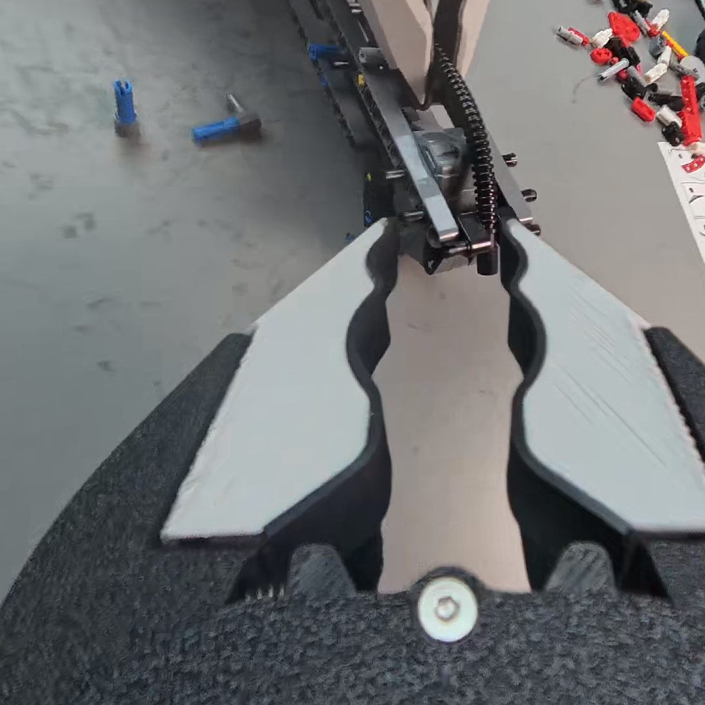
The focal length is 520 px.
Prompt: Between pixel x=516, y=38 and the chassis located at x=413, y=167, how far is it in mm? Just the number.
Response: 171

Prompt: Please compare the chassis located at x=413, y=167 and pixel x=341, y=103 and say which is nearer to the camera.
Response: chassis located at x=413, y=167

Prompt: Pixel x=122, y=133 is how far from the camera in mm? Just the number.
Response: 190

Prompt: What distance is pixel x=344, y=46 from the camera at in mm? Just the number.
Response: 178

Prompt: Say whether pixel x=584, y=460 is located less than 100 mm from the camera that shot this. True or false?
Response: true

